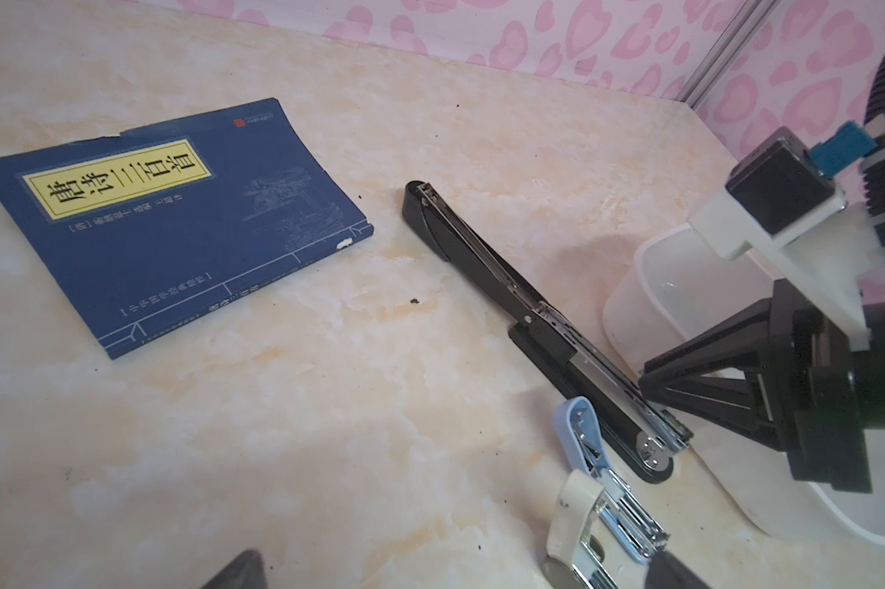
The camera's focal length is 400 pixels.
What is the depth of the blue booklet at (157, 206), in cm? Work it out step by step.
Actual span: about 18.2 cm
Edges: (43, 261), (298, 139)
Span in the image = sqrt((298 - 43)^2 + (261 - 139)^2) = 283 px
Distance = focal length * actual span / span in the image = 400 * 18.2 / 283 = 25.7 cm
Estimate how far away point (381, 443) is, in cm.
24.0
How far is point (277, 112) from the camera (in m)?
0.317
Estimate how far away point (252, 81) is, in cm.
36.5
